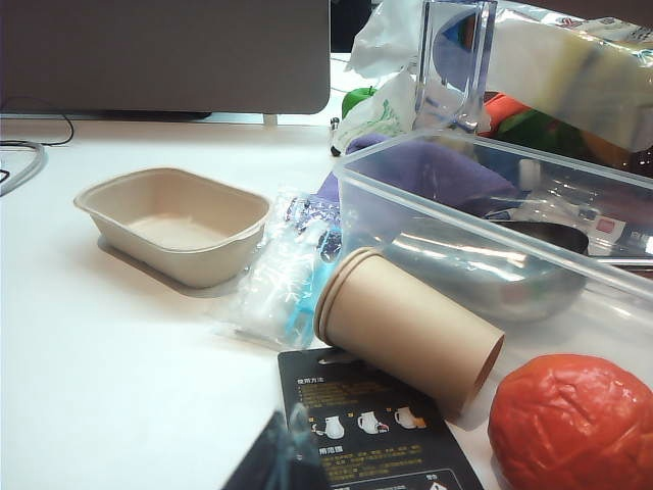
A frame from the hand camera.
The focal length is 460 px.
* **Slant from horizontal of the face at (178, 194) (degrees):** 77°
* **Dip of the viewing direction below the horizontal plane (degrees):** 31°
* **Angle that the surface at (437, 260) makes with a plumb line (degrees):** 1°
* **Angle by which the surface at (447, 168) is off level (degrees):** 85°
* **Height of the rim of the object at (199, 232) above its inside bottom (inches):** 2 in
